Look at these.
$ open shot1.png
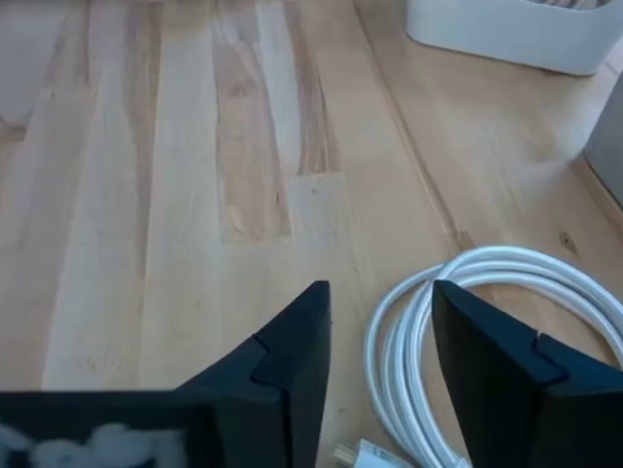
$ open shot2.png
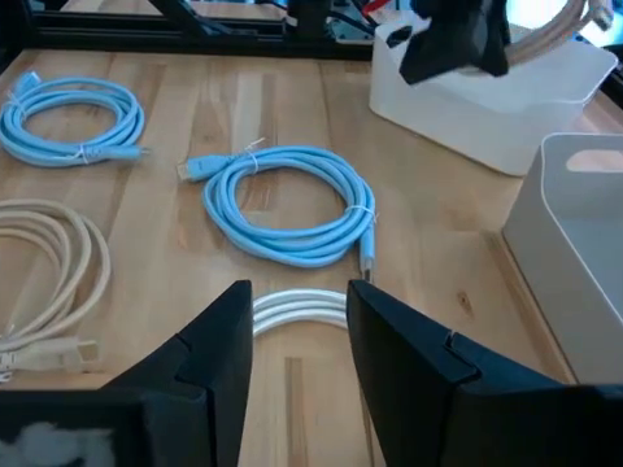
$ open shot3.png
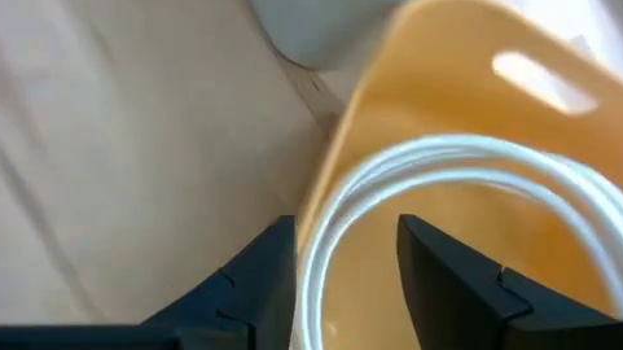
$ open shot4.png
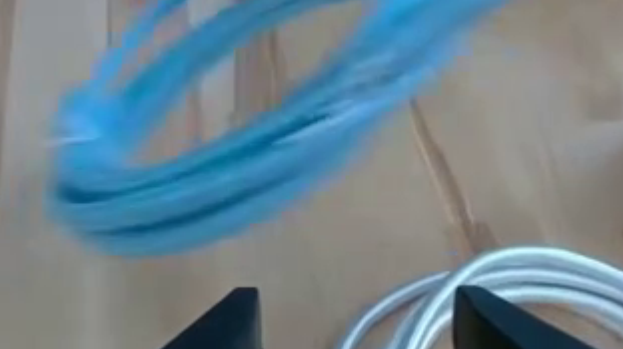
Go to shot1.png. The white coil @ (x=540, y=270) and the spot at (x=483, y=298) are 38 millimetres apart.
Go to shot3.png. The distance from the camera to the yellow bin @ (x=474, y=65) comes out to 170 millimetres.
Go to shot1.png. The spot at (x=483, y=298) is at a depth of 239 millimetres.
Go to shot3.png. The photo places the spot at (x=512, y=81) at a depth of 174 millimetres.
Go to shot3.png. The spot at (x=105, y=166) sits 173 millimetres from the camera.
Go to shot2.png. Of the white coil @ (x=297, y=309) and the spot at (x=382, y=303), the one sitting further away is the white coil @ (x=297, y=309).
